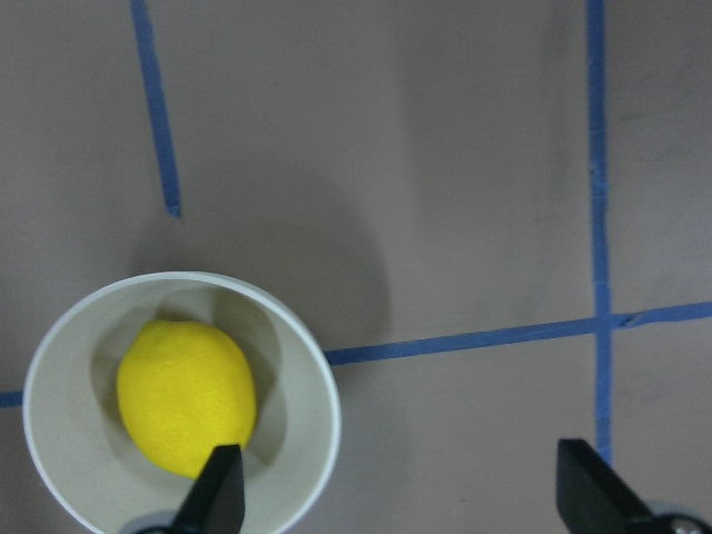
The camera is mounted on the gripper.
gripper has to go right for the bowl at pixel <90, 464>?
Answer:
No.
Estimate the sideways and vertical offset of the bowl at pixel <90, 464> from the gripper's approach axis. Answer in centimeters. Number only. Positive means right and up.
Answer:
(-16, -6)
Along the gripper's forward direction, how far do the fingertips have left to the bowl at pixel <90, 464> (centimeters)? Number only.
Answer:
11
